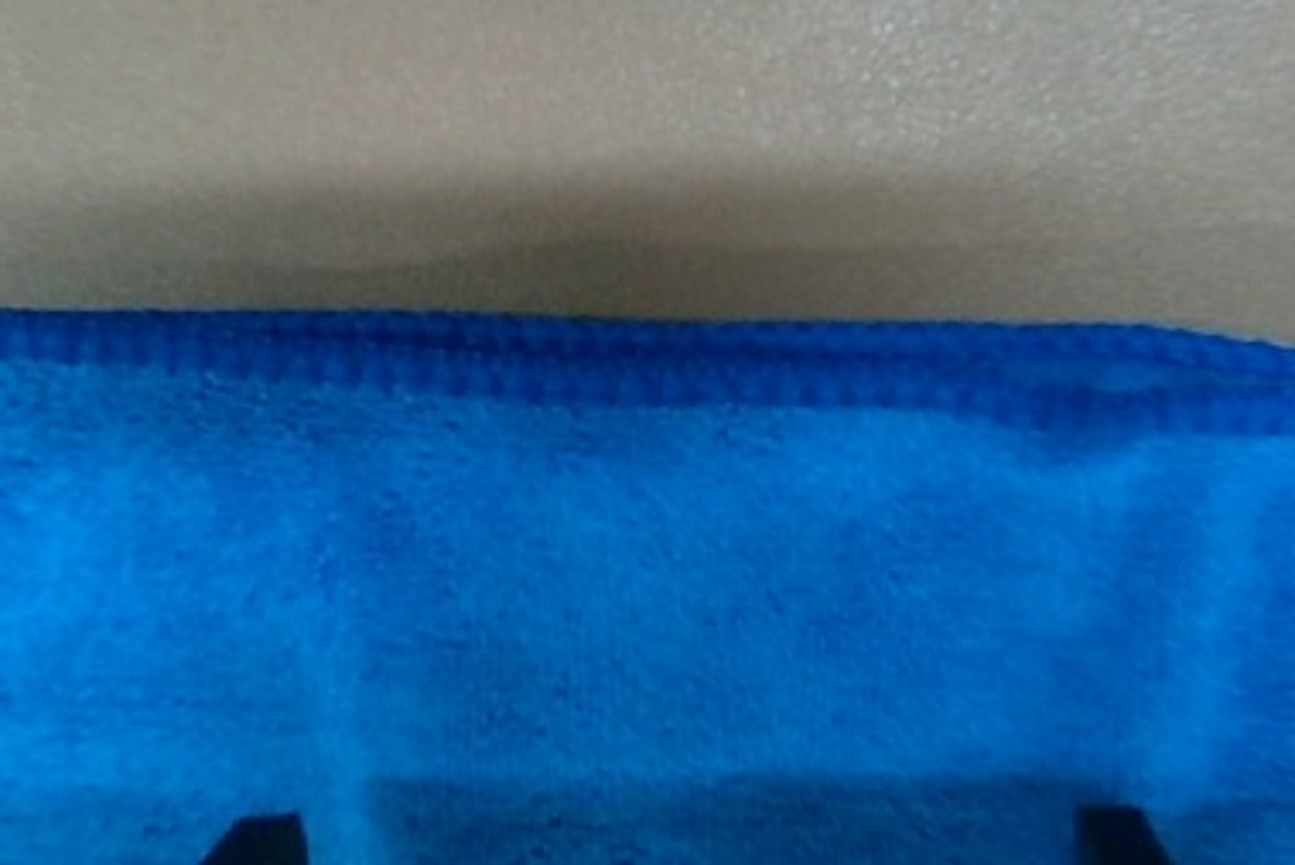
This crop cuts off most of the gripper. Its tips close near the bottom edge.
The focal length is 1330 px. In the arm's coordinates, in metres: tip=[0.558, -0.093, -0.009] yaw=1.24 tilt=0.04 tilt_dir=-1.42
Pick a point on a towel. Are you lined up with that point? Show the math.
Towel: pixel (685, 675)
Spot straight below the gripper: (693, 839)
Gap right in the picture ≈ 0.001 m
Gap up in the picture ≈ 0.025 m
Picture right, in the arm's axes = (cos(yaw), sin(yaw)) = (cos(1.24), sin(1.24)) = (0.325, 0.946)
Picture up, in the arm's axes = (-sin(yaw), cos(yaw)) = (-0.946, 0.325)
Move = gap right * picture right + gap up * picture up = 0.001 * (0.325, 0.946) + 0.025 * (-0.946, 0.325) = (-0.023, 0.009) m
Goal = tip + move = (0.558, -0.093) + (-0.023, 0.009) = (0.535, -0.084) m
Distance to move = sqrt((-0.023)^2 + 0.009^2) = 0.025 m
Lined up (within 0.02 m)? 0.025 >= 0.02, so no
